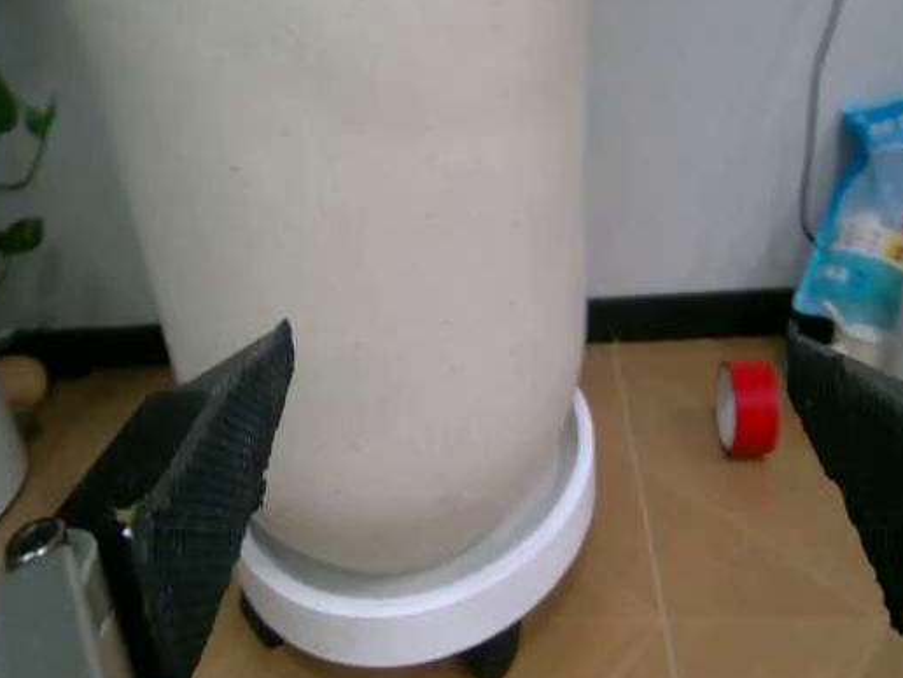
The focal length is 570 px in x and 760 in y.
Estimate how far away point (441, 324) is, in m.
0.395
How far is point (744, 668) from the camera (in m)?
0.519
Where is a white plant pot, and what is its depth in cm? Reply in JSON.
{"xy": [343, 91], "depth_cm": 33.7}
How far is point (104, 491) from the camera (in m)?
0.076
